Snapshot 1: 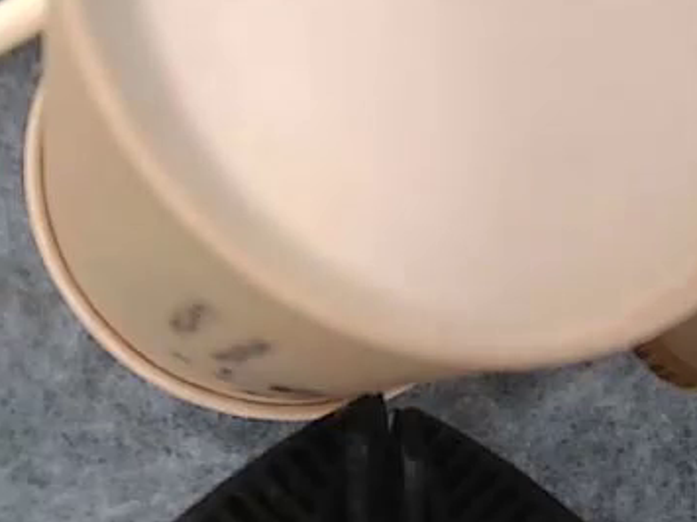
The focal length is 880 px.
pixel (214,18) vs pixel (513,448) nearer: Pixel (214,18)
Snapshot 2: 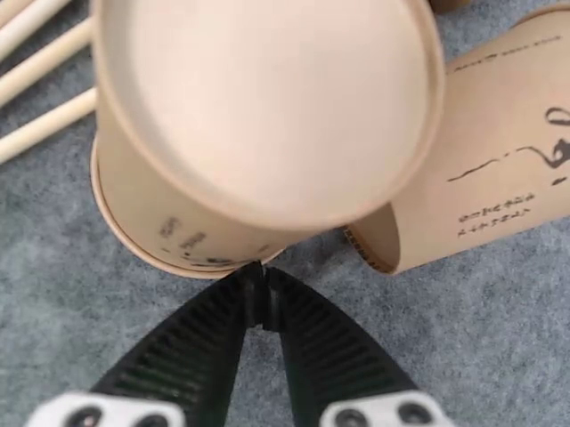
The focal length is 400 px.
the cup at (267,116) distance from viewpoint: 2.6 inches
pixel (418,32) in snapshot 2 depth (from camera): 2.9 inches
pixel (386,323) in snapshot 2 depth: 6.3 inches
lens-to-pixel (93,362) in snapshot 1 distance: 5.2 inches
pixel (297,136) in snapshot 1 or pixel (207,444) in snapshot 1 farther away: Pixel (207,444) in snapshot 1
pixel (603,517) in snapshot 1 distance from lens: 5.8 inches
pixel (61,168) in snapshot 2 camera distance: 5.0 inches
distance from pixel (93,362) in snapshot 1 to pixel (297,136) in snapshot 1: 3.2 inches
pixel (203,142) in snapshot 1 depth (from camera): 2.4 inches
